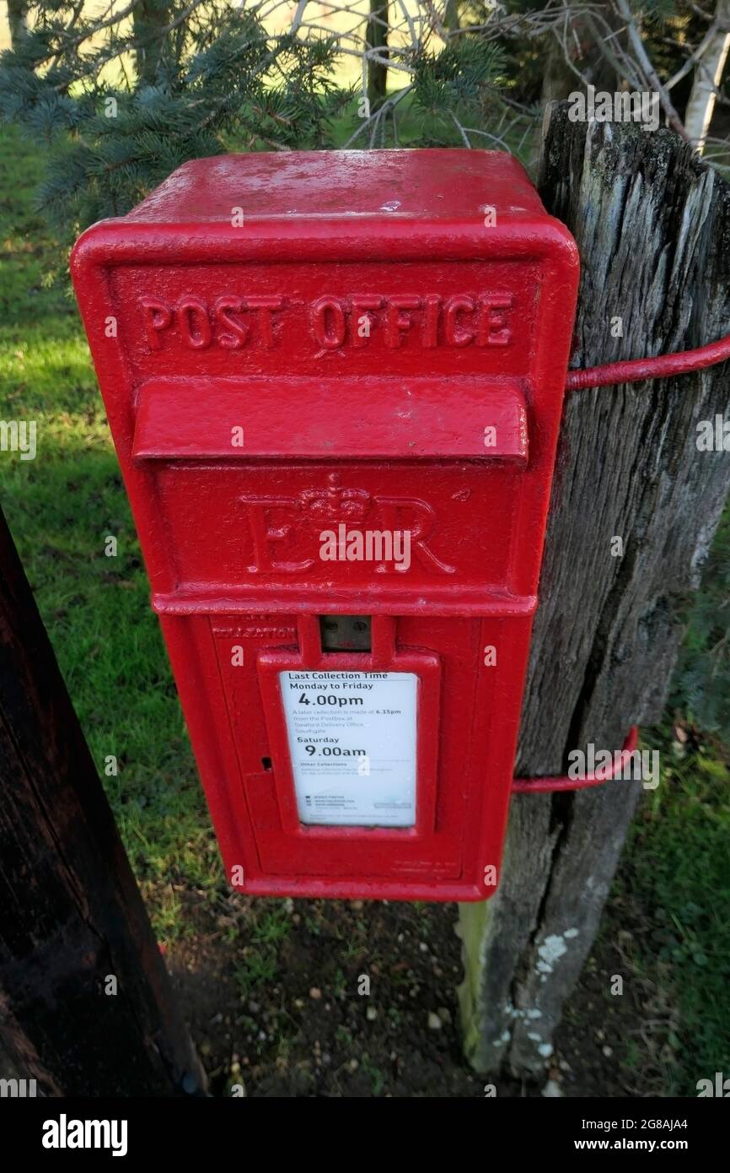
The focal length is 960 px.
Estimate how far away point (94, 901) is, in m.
0.732
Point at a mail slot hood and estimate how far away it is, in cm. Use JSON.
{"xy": [333, 418], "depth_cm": 52.8}
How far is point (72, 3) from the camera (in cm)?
103.1
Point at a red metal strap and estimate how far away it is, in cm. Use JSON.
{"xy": [579, 781], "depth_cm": 80.0}
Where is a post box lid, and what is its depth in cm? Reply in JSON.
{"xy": [343, 186], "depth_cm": 56.2}
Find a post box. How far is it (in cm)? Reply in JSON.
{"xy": [341, 490], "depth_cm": 56.2}
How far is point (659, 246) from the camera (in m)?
0.565
